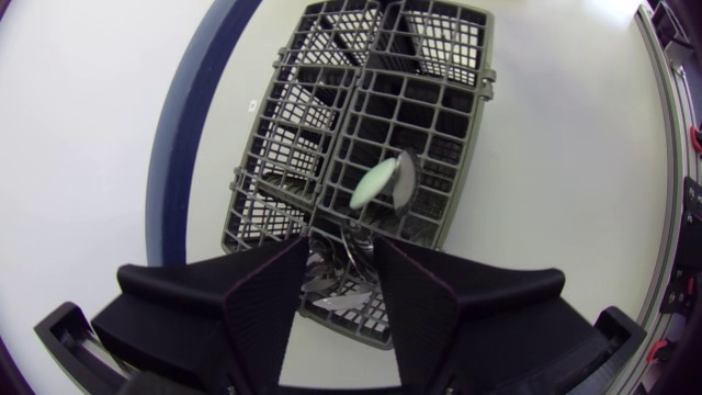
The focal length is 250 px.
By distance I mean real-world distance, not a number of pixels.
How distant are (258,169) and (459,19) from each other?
17.0cm

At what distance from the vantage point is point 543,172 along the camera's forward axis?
0.182 m

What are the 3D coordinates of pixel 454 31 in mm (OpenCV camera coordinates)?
(70, -91, 122)

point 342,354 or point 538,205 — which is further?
point 342,354

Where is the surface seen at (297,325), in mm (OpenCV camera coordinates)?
(-54, 185, 273)

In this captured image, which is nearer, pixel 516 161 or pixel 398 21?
pixel 398 21

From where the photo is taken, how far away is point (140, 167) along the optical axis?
1.384ft

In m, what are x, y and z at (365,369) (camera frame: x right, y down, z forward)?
(0.029, 0.224, 0.229)

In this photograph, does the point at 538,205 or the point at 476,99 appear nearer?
the point at 476,99

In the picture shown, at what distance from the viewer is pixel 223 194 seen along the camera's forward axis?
13.98 inches

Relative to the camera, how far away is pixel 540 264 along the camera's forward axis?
172 mm

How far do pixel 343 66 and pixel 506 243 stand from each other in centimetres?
20.8

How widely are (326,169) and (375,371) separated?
9.76 inches

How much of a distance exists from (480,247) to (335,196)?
159 millimetres

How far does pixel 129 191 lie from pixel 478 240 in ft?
2.063

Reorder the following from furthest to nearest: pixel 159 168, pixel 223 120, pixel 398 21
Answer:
pixel 223 120 → pixel 398 21 → pixel 159 168

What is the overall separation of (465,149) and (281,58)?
147mm

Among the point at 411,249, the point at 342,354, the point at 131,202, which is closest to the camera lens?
the point at 411,249

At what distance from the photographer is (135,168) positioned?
41.0 centimetres

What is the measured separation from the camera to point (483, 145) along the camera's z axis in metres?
0.213

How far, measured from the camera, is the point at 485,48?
0.367ft

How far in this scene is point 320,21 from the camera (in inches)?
6.41

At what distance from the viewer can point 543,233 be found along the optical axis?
176mm
